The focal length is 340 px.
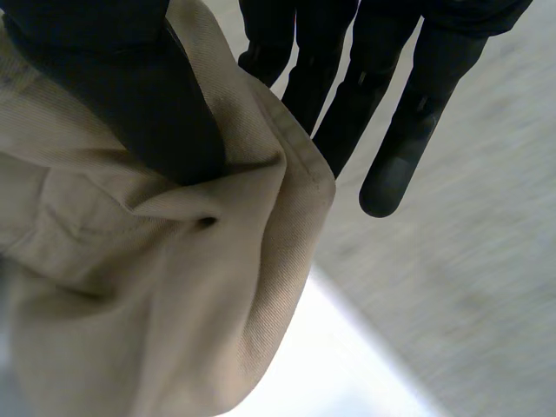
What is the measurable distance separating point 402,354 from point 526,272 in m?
0.230

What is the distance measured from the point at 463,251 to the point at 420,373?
0.702ft

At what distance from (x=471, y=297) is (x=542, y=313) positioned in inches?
3.72

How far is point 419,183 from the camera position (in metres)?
0.553

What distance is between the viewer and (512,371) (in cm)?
51.7

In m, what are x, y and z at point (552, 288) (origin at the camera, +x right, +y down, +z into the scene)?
(0.406, 0.122, 0.496)

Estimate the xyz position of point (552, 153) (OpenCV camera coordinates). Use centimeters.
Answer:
(40.1, -7.6, 49.1)

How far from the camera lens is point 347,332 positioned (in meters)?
0.506

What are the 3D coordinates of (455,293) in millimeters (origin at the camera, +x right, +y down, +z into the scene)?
(287, 139, 540)

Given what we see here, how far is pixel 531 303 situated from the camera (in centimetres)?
50.5

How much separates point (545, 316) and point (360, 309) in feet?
0.874

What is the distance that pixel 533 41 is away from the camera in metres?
0.495

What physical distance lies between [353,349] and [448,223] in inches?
9.77

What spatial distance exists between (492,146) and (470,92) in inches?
3.53

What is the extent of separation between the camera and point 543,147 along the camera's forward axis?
49.4 cm

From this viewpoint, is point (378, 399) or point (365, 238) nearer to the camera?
point (378, 399)

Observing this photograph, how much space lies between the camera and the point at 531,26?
495 millimetres

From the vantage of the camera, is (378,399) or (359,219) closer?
(378,399)

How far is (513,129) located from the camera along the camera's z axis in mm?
506

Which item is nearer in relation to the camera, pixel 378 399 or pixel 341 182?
pixel 378 399

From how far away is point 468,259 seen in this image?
0.532 m
